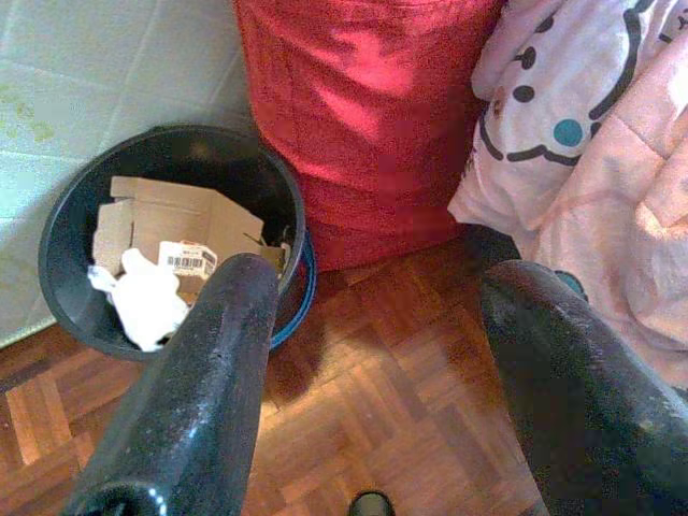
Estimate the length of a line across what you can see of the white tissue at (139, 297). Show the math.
Real span ≈ 8.0 cm
Opposite edges: (118, 312), (172, 274)
Span in pixels = √((172 - 118)² + (312 - 274)²) = 66 px
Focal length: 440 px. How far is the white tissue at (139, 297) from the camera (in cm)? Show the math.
Depth = focal length × real span / span in pixels = 440 × 8.0 / 66 = 53.3 cm
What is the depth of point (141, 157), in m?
0.558
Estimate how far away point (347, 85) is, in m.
0.430
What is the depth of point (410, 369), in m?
0.710
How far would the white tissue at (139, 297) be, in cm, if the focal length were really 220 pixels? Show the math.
Depth = focal length × real span / span in pixels = 220 × 8.0 / 66 = 26.7 cm
